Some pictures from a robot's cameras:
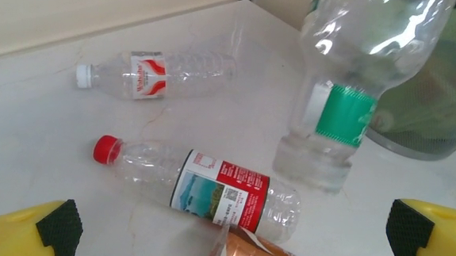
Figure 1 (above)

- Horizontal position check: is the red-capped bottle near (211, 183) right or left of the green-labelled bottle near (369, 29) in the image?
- Left.
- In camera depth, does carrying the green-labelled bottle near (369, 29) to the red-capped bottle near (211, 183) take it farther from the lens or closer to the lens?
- Farther.
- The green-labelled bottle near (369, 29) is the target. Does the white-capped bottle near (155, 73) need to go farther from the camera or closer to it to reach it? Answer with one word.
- Closer.
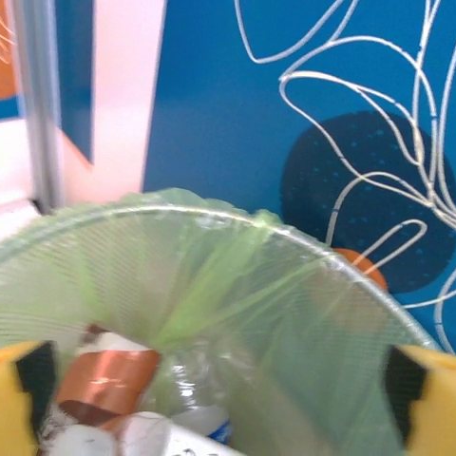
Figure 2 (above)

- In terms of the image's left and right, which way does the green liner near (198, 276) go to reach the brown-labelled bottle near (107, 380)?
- Left.
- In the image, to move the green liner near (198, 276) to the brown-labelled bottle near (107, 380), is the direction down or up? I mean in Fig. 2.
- Down.
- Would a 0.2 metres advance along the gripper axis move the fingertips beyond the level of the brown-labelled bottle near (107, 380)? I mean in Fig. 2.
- Yes.
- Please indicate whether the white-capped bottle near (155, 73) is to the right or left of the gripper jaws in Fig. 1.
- Left.
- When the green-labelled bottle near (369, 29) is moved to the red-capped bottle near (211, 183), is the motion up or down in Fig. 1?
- Down.
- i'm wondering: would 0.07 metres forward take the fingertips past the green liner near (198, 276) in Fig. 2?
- No.
